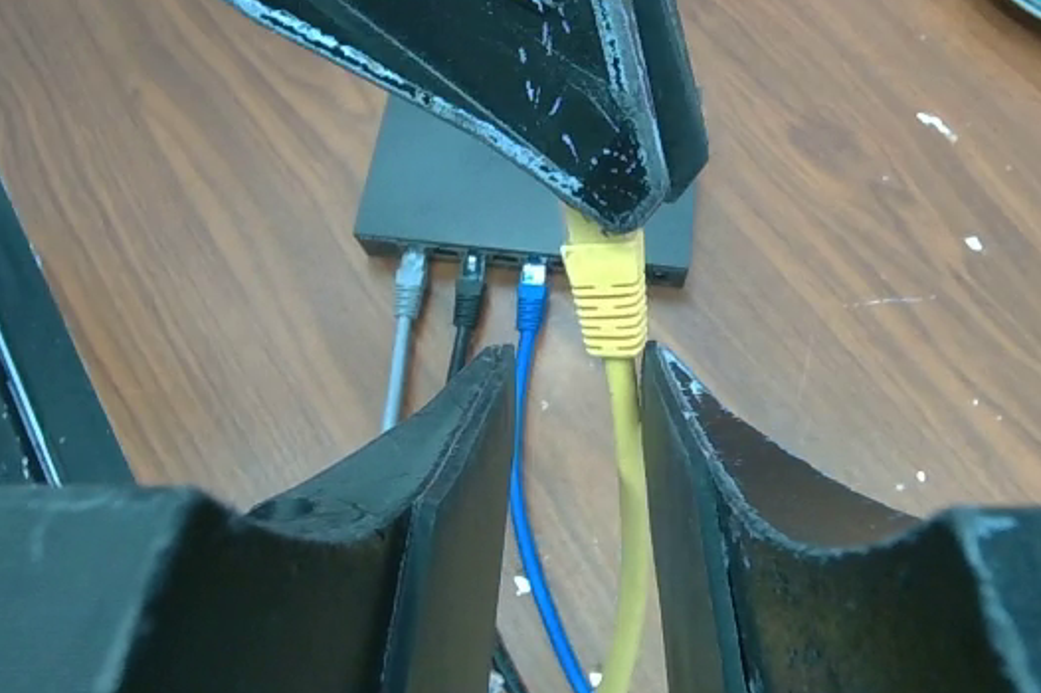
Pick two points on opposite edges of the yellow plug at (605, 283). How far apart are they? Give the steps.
True size ~ 1.3 cm
Opposite edges: (570, 283), (644, 283)
Size in the image = 644 - 570 = 74 px
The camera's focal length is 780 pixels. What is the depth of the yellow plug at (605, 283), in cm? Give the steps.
Distance from the camera = focal length * true size / size in the image = 780 * 1.3 / 74 = 13.7 cm
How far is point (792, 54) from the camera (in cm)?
42.8
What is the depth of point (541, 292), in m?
0.36
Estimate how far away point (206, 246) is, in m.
0.40
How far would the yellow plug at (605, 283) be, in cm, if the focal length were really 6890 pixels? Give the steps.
Distance from the camera = focal length * true size / size in the image = 6890 * 1.3 / 74 = 121.0 cm
